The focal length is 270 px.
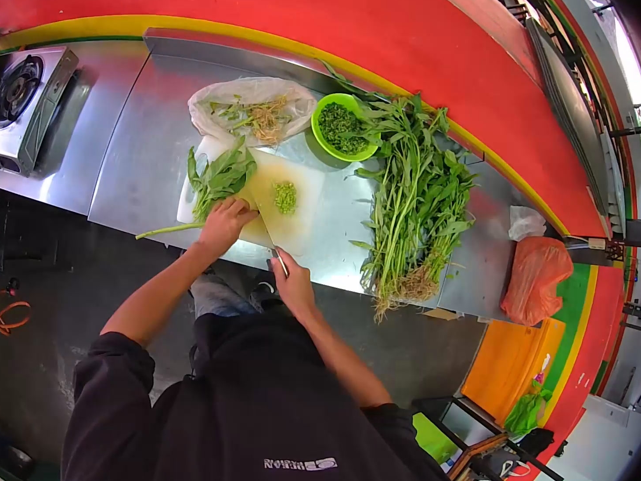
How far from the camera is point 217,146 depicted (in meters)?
0.54

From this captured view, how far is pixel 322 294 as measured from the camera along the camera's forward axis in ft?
5.03

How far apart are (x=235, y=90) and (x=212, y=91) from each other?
57mm

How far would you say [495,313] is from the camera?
0.90m

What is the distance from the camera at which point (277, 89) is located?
0.54 metres

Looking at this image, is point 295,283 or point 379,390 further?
point 295,283

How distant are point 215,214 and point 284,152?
0.22 m

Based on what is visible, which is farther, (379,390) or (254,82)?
(254,82)

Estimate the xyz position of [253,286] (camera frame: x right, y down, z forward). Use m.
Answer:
(-0.342, 0.240, 1.348)

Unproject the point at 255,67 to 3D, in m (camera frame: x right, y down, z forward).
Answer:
(-0.144, -0.431, 0.552)

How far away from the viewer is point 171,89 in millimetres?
512

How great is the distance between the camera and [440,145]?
763mm

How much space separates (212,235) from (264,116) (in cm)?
30.0

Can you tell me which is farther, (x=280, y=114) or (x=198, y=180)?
(x=280, y=114)

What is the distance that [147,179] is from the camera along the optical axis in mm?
499

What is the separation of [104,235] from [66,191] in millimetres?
685

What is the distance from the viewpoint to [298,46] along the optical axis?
496 mm

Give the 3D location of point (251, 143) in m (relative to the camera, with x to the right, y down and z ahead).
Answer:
(-0.149, -0.219, 0.561)

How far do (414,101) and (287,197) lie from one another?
41.0cm

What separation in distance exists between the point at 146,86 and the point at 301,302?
64.5cm

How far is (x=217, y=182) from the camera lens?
526 millimetres
